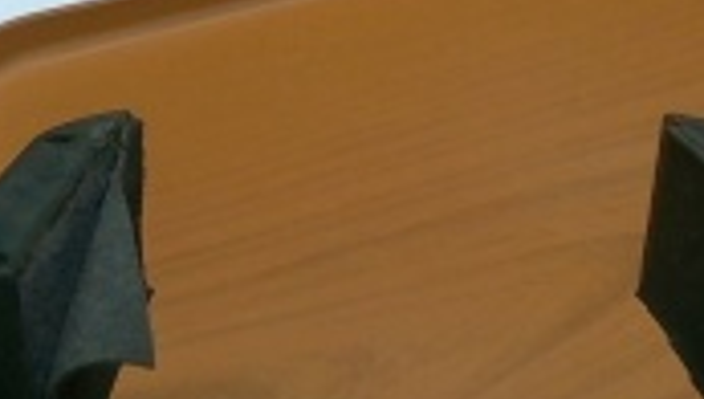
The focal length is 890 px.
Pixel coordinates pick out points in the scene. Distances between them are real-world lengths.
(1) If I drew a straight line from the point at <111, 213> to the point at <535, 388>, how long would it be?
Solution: 11.6 cm.
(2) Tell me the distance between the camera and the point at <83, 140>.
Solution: 9.4 cm.
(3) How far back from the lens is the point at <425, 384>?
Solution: 18.3 cm.
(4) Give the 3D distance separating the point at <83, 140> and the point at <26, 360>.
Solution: 2.9 cm.
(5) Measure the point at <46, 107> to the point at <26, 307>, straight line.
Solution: 19.2 cm.
